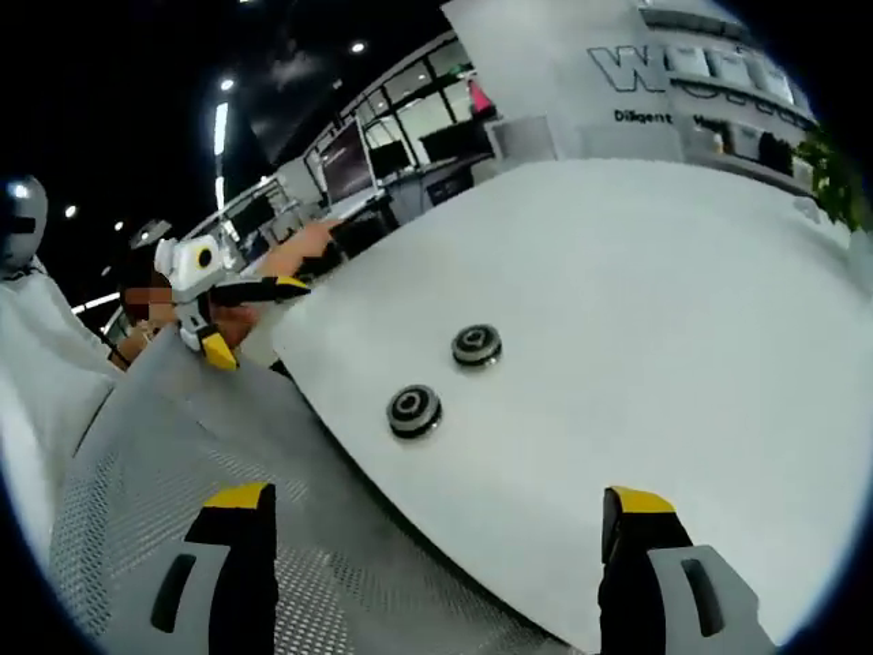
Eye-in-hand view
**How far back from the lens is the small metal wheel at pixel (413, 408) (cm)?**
approximately 21.7 cm

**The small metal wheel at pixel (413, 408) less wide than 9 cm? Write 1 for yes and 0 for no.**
1

